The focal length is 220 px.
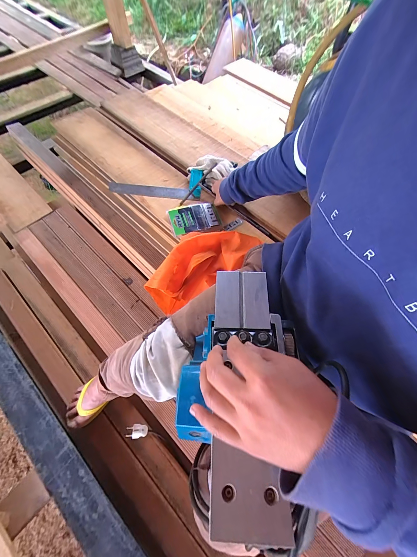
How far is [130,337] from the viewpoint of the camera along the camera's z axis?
79.7cm

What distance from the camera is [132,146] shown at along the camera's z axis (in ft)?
2.852

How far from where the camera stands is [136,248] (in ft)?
2.723

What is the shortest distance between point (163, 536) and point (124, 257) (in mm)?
900

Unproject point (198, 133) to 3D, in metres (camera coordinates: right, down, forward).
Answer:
(-0.041, -0.578, 0.883)

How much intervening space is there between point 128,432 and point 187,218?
2.186ft

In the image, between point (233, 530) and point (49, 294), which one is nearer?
point (233, 530)

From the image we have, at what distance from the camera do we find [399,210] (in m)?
0.179

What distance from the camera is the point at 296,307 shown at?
321mm

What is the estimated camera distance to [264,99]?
1.077 m

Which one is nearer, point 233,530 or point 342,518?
point 342,518

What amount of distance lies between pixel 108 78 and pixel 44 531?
317.3 centimetres

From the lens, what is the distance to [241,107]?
1.078 m

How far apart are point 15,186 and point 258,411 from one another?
163.5 centimetres

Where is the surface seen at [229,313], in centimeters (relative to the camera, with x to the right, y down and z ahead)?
(2.9, 4.8, 30.6)

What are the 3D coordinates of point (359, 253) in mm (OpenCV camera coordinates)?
(149, -24, 218)

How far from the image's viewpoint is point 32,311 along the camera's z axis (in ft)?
2.818

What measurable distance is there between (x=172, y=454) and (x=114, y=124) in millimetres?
1238

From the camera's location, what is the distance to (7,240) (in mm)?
1074

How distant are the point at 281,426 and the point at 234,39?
9.428 ft

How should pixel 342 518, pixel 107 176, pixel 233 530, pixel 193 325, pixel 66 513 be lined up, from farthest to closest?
pixel 107 176 > pixel 66 513 > pixel 193 325 > pixel 233 530 > pixel 342 518

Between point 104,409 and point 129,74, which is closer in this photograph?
point 104,409

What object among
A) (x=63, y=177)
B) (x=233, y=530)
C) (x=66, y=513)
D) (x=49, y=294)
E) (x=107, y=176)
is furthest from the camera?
(x=63, y=177)
